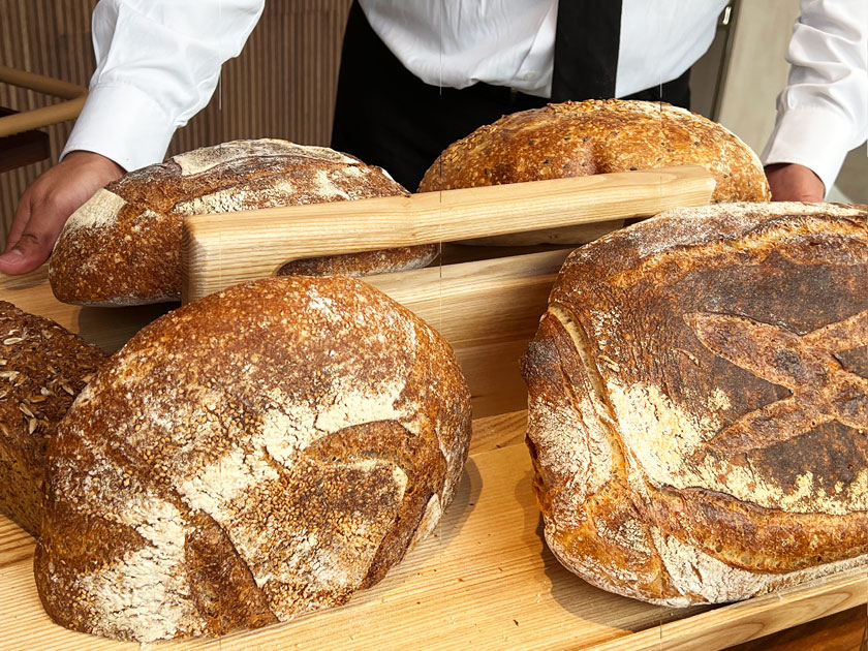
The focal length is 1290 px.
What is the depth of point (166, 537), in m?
0.746
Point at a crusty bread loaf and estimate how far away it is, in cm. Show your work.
Location: (249, 462)
Edges: (38, 580), (451, 350)
Size in pixels = sqrt((451 - 38)^2 + (580 - 350)^2) = 473 px
Physical size ≈ 28.0 cm
Depth = focal length * physical size / size in pixels = 1290 * 28.0 / 473 = 76.4 cm
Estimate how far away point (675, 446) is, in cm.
80.4
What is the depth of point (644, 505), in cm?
79.3
